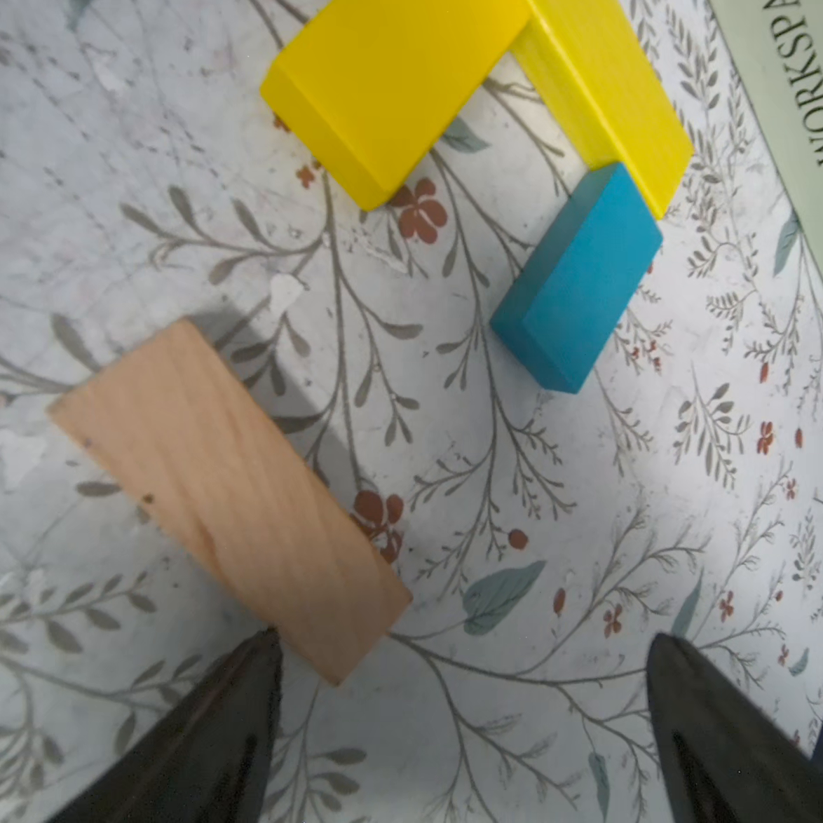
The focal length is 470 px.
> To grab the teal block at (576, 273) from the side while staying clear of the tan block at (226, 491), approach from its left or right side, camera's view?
right
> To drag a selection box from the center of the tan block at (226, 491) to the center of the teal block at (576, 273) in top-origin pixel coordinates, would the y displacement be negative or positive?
negative
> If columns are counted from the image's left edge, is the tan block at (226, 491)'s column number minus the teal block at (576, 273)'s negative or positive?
negative
